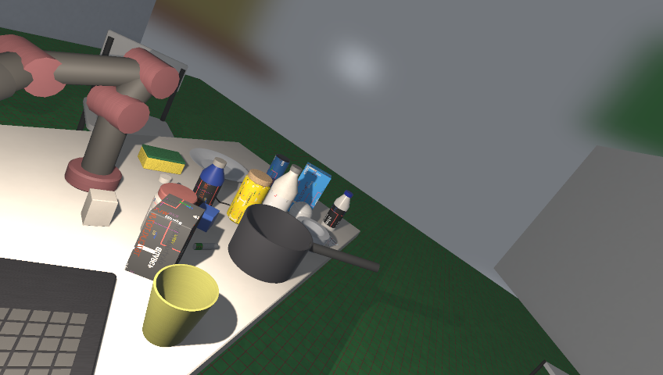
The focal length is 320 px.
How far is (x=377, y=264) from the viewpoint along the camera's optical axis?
2.449 feet

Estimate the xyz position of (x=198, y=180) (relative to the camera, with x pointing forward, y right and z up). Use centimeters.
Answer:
(75.2, -31.3, 1.8)

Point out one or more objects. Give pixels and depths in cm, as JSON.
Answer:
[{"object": "battery", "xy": [205, 246], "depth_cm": 65.5}, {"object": "sponge", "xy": [161, 159], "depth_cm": 82.5}, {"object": "box", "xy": [311, 185], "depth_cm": 102.6}, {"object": "cup", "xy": [180, 293], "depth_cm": 48.5}]

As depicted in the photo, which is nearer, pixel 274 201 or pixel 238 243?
pixel 238 243

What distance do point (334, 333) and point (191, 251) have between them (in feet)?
4.816

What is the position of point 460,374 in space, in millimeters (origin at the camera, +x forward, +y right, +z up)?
(2192, 887, -1291)

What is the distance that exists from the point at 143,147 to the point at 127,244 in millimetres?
356

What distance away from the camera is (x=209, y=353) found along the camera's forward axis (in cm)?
46.8

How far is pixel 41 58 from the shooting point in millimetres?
499

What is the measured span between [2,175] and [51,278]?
0.271 m

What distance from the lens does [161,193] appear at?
0.577 meters

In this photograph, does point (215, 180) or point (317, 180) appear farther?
point (317, 180)

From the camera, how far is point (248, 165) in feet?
4.043

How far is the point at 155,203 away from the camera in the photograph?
580 millimetres

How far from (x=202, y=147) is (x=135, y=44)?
108.3 cm

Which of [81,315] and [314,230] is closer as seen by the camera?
[81,315]

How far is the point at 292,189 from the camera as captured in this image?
2.648 feet

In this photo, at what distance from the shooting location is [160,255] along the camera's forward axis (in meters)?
0.510
